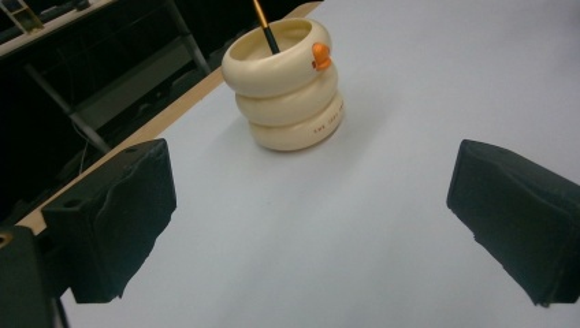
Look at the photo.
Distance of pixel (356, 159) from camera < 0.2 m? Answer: No
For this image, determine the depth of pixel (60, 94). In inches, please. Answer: Around 54 in.
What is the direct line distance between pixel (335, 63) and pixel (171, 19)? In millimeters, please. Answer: Roughly 1648 mm.
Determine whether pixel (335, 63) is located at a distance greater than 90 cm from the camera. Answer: No
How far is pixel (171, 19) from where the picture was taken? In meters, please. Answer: Maybe 1.70 m.
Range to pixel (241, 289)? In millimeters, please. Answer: Approximately 214 mm.
